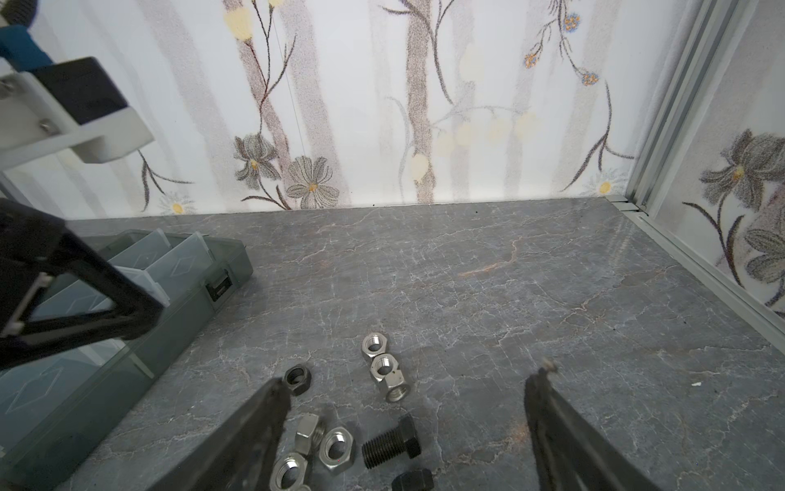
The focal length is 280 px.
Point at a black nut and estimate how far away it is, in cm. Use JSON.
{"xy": [298, 374], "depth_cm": 26.3}
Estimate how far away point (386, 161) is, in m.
0.496
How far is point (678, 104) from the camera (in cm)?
41.1
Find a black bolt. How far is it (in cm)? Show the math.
Pixel: (399, 440)
Edge pixels: (361, 449), (416, 434)
Span in pixels = √((416 - 361)² + (449 - 434)²) = 57 px
True span ≈ 4.2 cm
Distance from the camera = focal length × true span / span in pixels = 280 × 4.2 / 57 = 20.6 cm
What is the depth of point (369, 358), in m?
0.265
